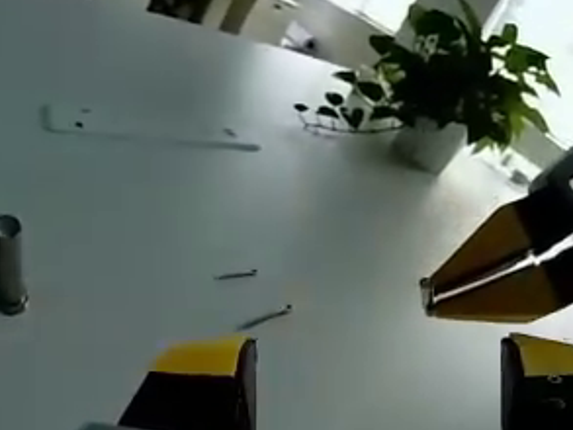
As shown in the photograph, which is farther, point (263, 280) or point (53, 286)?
point (263, 280)

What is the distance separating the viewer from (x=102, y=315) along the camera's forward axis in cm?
26.2

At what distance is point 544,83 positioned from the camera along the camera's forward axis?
658 mm

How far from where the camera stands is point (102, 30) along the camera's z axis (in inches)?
26.48

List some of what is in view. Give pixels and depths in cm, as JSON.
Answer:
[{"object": "potted plant", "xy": [452, 83], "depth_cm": 71.5}]

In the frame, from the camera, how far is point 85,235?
30.8cm

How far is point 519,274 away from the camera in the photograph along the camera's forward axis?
140mm

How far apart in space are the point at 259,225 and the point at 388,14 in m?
3.141

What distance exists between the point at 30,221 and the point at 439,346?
38.7 centimetres

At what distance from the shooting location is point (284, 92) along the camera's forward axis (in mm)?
849

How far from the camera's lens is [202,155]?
1.625 ft

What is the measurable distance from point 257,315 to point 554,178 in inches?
9.67

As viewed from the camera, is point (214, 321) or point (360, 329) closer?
point (214, 321)

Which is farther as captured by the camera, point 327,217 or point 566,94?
point 566,94

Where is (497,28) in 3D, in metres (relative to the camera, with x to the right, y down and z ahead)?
(1.360, -1.220, 2.264)

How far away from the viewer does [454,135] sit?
0.768 meters

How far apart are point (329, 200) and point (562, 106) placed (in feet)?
7.298

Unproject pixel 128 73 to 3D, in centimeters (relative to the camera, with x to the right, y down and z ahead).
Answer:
(-25.2, -20.5, 58.0)
